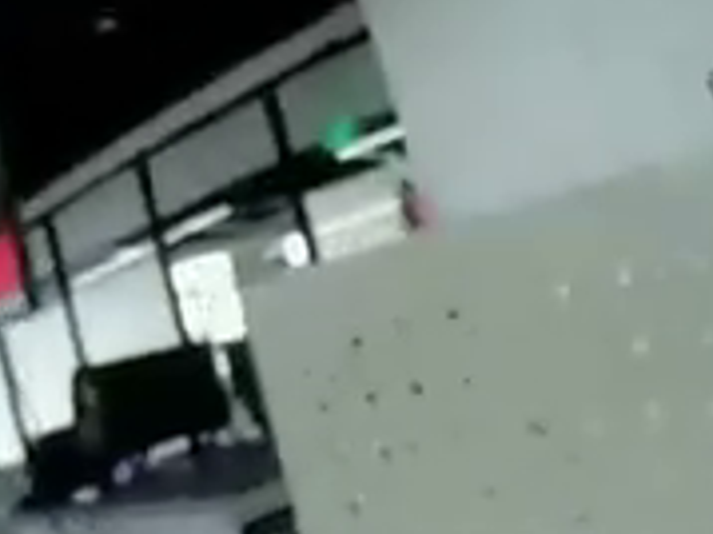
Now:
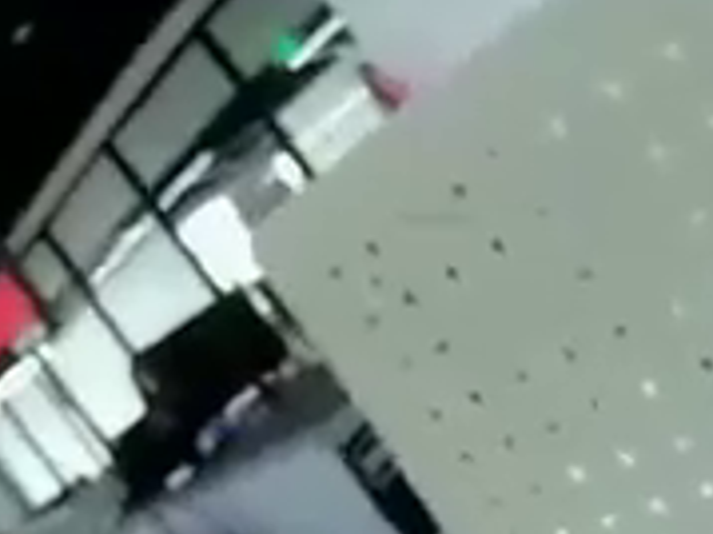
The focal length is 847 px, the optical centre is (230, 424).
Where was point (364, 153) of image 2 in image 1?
[374, 257]
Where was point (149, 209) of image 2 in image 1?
[153, 236]
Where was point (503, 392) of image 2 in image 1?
[424, 513]
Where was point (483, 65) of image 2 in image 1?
[518, 214]
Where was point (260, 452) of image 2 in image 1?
[169, 501]
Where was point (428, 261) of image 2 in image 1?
[399, 370]
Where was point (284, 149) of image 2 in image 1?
[299, 229]
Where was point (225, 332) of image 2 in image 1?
[178, 378]
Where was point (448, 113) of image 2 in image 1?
[465, 248]
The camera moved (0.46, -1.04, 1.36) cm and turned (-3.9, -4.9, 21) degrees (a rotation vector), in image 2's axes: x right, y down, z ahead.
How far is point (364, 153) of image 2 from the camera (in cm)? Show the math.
In image 1: (374, 257)
Lens distortion: too large to triangulate
Depth by eye ≈ 32.7 cm
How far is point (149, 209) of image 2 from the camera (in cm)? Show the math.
In image 1: (153, 236)
Lens distortion: small
With the camera's turn undone = (153, 236) rotated by (3.9, 4.9, -21) degrees = (150, 205)
Shift in y = 205 - 209 = -4 px, too small to triangulate
Depth by eye ≈ 480.0 cm
